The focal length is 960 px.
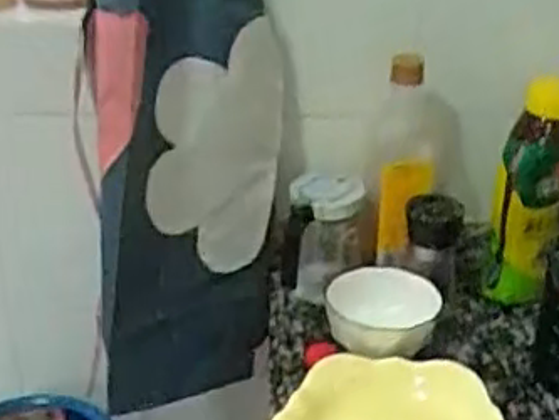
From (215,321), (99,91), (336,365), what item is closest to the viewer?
(336,365)

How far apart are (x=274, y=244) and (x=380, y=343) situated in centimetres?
18.3

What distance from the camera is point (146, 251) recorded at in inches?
42.51

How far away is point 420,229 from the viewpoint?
1076 mm

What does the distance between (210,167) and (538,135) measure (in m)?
0.34

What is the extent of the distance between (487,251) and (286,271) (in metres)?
0.23

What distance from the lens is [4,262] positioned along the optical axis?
114.7 cm

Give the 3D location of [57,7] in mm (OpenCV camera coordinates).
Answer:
(-226, -206, 1003)

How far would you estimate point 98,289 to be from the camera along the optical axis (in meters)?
1.14

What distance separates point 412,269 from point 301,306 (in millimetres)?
136

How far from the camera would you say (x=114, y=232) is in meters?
1.08

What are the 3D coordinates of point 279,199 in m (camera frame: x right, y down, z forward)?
(0.000, -0.012, 1.036)

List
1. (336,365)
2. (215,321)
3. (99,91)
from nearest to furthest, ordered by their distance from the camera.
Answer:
(336,365)
(99,91)
(215,321)

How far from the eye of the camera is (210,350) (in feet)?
3.73

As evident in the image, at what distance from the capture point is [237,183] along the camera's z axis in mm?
1024

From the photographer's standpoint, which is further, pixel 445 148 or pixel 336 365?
pixel 445 148

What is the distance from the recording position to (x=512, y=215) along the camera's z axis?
1030 mm

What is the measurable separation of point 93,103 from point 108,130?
3.54 inches

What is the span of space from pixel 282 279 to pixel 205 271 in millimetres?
87

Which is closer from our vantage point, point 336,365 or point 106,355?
point 336,365

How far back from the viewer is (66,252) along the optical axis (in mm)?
1117

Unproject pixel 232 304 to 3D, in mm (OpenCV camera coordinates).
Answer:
(-54, 109, 1106)
